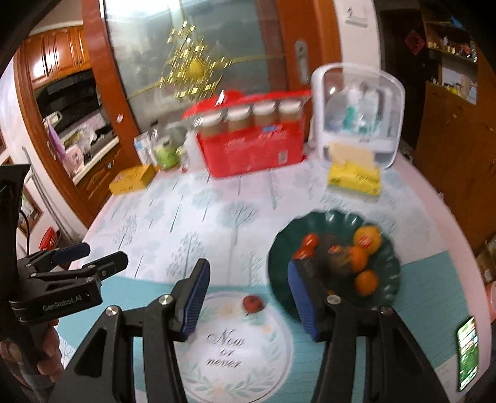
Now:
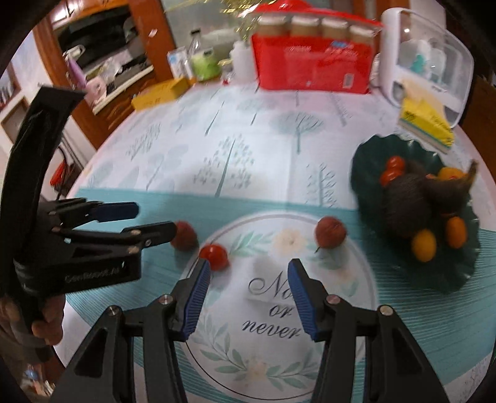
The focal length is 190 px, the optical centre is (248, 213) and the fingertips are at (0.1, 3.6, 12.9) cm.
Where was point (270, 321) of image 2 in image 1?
[222, 358]
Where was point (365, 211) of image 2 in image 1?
[277, 287]
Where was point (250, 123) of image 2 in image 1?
[202, 219]
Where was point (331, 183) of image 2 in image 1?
[257, 267]
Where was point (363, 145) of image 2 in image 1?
[281, 232]
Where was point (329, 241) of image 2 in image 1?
[250, 311]
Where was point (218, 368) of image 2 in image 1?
[195, 388]
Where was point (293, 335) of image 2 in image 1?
[237, 366]
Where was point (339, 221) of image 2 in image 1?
[257, 297]
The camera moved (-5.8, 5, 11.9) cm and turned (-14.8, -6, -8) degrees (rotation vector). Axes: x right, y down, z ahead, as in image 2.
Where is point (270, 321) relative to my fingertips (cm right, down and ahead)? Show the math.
Match in image 1: (222, 358)
Lens distortion: too large to triangulate
Estimated depth ~ 14.8 cm
Right of the camera ~ 2.0 cm
Down from the camera ~ 9.7 cm
Offset = (right, down, depth) - fingertips = (2.0, 9.7, 14.8) - (0.1, 3.6, 12.9) = (1.9, 6.1, 1.9) cm
Between the fingers? no
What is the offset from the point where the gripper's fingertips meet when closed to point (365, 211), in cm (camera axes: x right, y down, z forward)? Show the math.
Match in image 1: (277, 287)
Lens distortion: too large to triangulate
Estimated depth ~ 16.4 cm
Right of the camera ~ 11.7 cm
Down from the camera ~ -0.1 cm
Offset = (right, down, depth) - fingertips = (11.7, -0.1, 16.4) - (0.1, 3.6, 12.9) = (11.6, -3.7, 3.5) cm
Between the fingers? no
